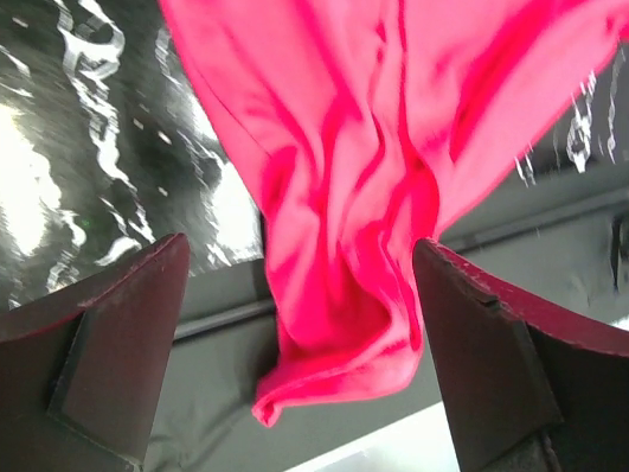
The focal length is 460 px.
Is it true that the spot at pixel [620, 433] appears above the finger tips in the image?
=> No.
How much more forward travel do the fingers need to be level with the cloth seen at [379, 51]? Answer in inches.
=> Something like 6.6 in.
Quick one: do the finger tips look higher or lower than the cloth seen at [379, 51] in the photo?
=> In the photo, the finger tips appear lower than the cloth seen at [379, 51].
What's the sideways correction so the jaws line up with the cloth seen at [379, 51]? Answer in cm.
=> 4.6 cm to the right, more or less.
